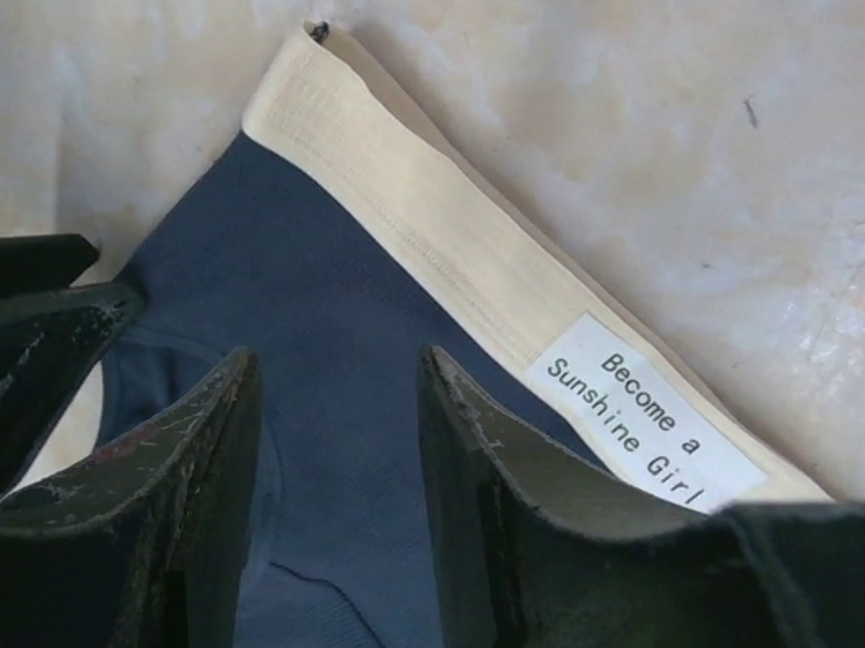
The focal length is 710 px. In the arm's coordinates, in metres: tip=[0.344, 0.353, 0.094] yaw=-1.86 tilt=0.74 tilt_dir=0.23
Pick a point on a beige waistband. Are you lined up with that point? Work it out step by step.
Beige waistband: pixel (330, 116)
Going straight down, the gripper lands at: (439, 280)
Error right in the picture ≈ -0.030 m
Error up in the picture ≈ 0.048 m
Picture right, in the arm's axes = (cos(yaw), sin(yaw)) = (cos(-1.86), sin(-1.86)) = (-0.285, -0.958)
Picture up, in the arm's axes = (-sin(yaw), cos(yaw)) = (0.958, -0.285)
Move = error right × picture right + error up × picture up = -0.030 × (-0.285, -0.958) + 0.048 × (0.958, -0.285) = (0.055, 0.015) m
Target = tip + move = (0.344, 0.353) + (0.055, 0.015) = (0.399, 0.368) m
Length of the move = √(0.055² + 0.015²) = 0.057 m
Lined up (within 0.02 m)? 0.057 ≥ 0.02, so no
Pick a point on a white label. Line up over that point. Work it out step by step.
White label: pixel (638, 421)
Going straight down, the gripper lands at: (439, 280)
Error right in the picture ≈ 0.059 m
Error up in the picture ≈ -0.034 m
Picture right, in the arm's axes = (cos(yaw), sin(yaw)) = (cos(-1.86), sin(-1.86)) = (-0.285, -0.958)
Picture up, in the arm's axes = (-sin(yaw), cos(yaw)) = (0.958, -0.285)
Move = error right × picture right + error up × picture up = 0.059 × (-0.285, -0.958) + (-0.034) × (0.958, -0.285) = (-0.049, -0.047) m
Target = tip + move = (0.344, 0.353) + (-0.049, -0.047) = (0.295, 0.306) m
Length of the move = √((-0.049)² + (-0.047)²) = 0.068 m
Lined up before the move (within 0.02 m)? 0.068 ≥ 0.02, so no
